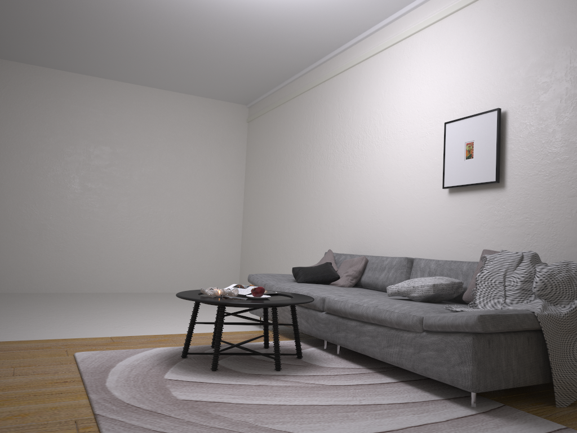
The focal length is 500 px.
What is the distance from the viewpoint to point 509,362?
102 inches

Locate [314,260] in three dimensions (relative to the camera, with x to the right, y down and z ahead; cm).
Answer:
(7, 55, 627)

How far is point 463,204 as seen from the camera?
4144mm

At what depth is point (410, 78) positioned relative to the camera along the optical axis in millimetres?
4863

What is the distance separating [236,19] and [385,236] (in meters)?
2.80

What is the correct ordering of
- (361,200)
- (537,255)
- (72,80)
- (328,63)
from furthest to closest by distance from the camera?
(72,80)
(328,63)
(361,200)
(537,255)

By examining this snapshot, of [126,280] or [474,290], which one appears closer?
[474,290]

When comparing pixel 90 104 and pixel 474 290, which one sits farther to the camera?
pixel 90 104

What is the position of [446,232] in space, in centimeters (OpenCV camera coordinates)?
(119, 13, 429)

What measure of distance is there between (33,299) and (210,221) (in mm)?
2856

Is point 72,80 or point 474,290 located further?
point 72,80

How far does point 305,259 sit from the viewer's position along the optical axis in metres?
6.47

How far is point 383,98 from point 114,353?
3.53m

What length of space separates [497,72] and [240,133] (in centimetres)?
536

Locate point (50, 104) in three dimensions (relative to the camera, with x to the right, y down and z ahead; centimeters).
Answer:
(-371, -162, 718)

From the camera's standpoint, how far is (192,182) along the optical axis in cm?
814

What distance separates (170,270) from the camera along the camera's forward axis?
312 inches

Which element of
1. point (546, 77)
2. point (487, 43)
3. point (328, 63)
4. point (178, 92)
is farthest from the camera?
point (178, 92)

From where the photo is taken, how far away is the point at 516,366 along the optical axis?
2626 millimetres

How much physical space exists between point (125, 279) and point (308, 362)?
16.5ft

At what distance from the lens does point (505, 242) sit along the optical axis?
3.74m

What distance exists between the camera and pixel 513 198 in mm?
3712

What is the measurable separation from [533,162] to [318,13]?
2.77 meters
